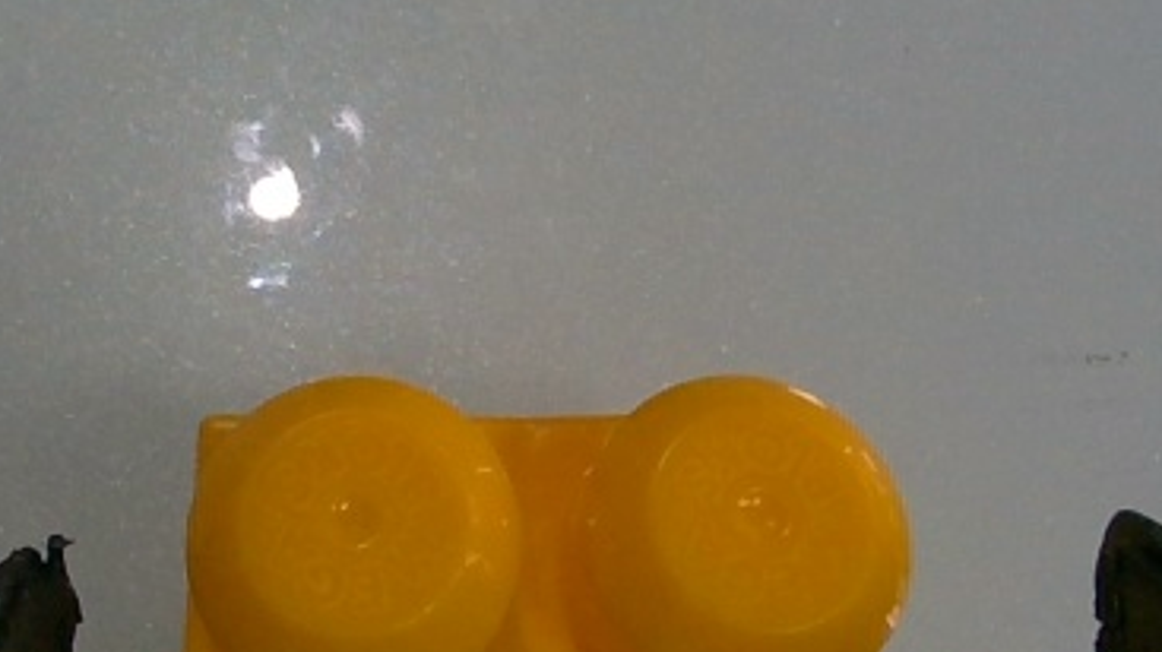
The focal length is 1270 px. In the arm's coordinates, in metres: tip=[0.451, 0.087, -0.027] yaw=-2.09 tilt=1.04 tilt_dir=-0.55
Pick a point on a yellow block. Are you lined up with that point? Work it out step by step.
Yellow block: at (546, 577)
Where the gripper would land if lowered vertically: (545, 528)
Offset right in the image ≈ 0.001 m
Offset up in the image ≈ -0.003 m
Image right, in the arm's axes = (cos(yaw), sin(yaw)) = (cos(-2.09), sin(-2.09)) = (-0.496, -0.868)
Image up, in the arm's axes = (-sin(yaw), cos(yaw)) = (0.868, -0.496)
Move = offset right · image right + offset up · image up = 0.001 · (-0.496, -0.868) + (-0.003) · (0.868, -0.496) = (-0.003, 0.001) m
Goal = tip + move = (0.451, 0.087) + (-0.003, 0.001) = (0.448, 0.088) m
Length of the move = √((-0.003)² + 0.001²) = 0.003 m
Lined up (within 0.02 m)? 0.003 < 0.02, so yes
